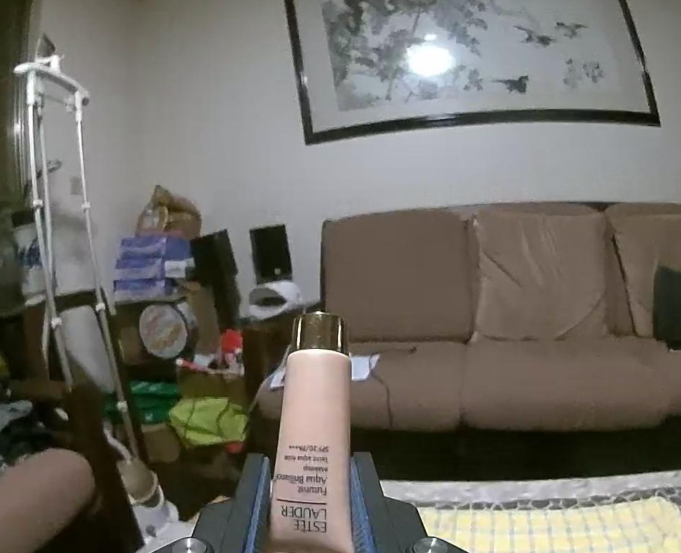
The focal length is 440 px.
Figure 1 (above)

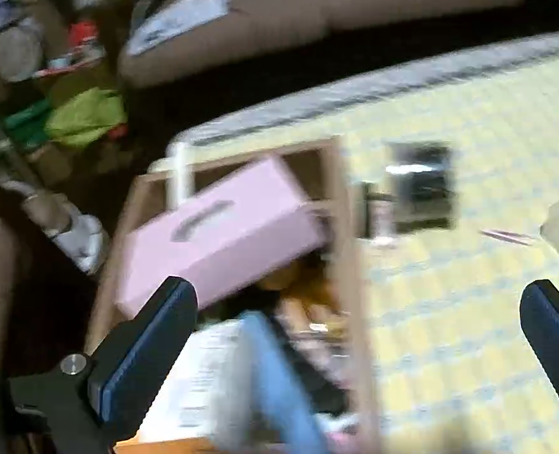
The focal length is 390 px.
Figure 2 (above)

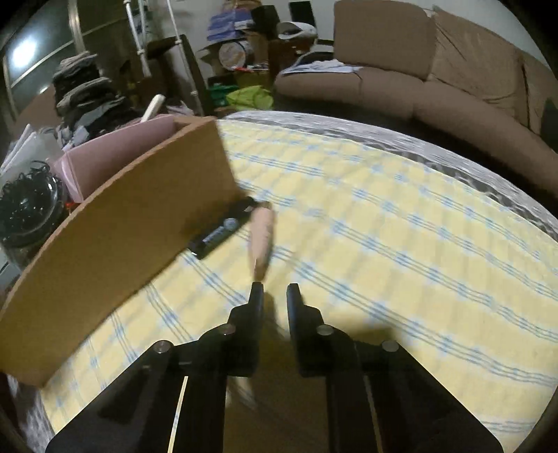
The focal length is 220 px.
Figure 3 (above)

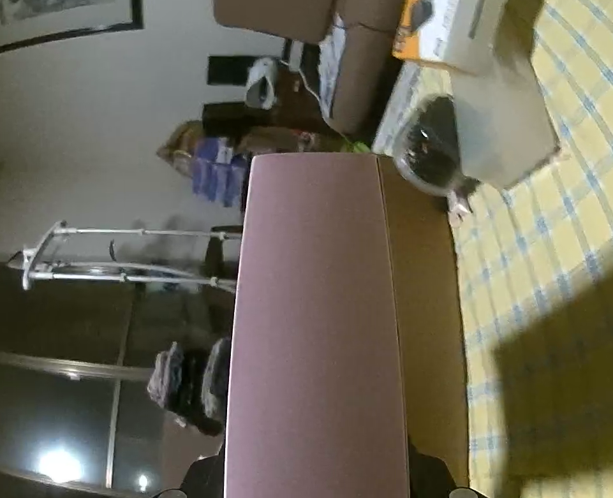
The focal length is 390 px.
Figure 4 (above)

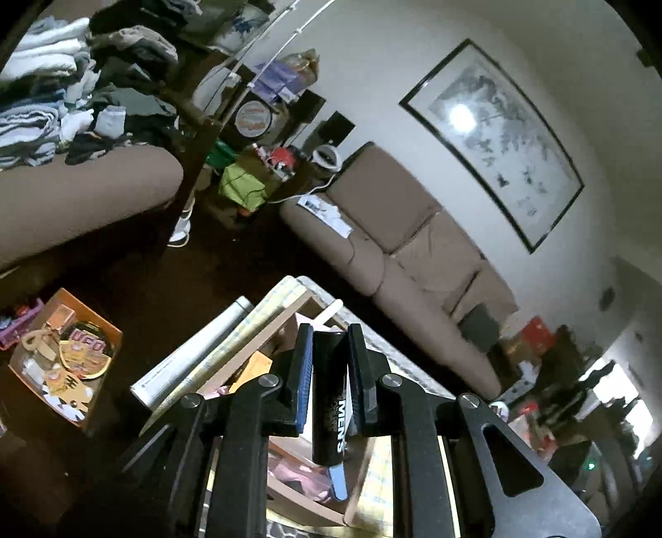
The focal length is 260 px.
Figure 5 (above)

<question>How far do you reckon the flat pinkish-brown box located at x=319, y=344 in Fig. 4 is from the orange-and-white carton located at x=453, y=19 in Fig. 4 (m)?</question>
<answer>The straight-line distance between the flat pinkish-brown box located at x=319, y=344 in Fig. 4 and the orange-and-white carton located at x=453, y=19 in Fig. 4 is 0.29 metres.</answer>
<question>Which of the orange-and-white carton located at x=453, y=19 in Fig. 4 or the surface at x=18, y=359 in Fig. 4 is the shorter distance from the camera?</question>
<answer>For the orange-and-white carton located at x=453, y=19 in Fig. 4 versus the surface at x=18, y=359 in Fig. 4, closer to the camera is the orange-and-white carton located at x=453, y=19 in Fig. 4.</answer>
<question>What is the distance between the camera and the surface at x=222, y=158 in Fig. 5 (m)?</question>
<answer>The depth of the surface at x=222, y=158 in Fig. 5 is 1.32 metres.</answer>
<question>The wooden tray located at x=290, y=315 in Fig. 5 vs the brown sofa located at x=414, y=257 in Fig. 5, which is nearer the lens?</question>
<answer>Out of the wooden tray located at x=290, y=315 in Fig. 5 and the brown sofa located at x=414, y=257 in Fig. 5, closest to the camera is the wooden tray.</answer>
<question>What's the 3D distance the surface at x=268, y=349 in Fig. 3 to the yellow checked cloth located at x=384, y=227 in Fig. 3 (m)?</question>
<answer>Taking depth into account, the surface at x=268, y=349 in Fig. 3 and the yellow checked cloth located at x=384, y=227 in Fig. 3 are 0.11 metres apart.</answer>
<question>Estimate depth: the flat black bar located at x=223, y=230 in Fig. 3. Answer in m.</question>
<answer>The flat black bar located at x=223, y=230 in Fig. 3 is at a depth of 0.16 metres.</answer>
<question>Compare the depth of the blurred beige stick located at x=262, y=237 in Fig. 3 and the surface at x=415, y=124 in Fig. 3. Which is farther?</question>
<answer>Looking at the blurred beige stick located at x=262, y=237 in Fig. 3 and the surface at x=415, y=124 in Fig. 3, the one further back is the surface at x=415, y=124 in Fig. 3.</answer>
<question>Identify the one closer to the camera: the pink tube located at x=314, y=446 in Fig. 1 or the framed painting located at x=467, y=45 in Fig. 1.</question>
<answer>The nearer to the camera, of the pink tube located at x=314, y=446 in Fig. 1 and the framed painting located at x=467, y=45 in Fig. 1, is the pink tube.</answer>
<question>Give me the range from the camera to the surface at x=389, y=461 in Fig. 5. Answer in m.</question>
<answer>From where the picture was taken, the surface at x=389, y=461 in Fig. 5 is about 0.41 metres away.</answer>
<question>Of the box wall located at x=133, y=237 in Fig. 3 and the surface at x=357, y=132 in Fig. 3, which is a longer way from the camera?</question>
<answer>Of the box wall located at x=133, y=237 in Fig. 3 and the surface at x=357, y=132 in Fig. 3, the more remote from the camera is the surface at x=357, y=132 in Fig. 3.</answer>
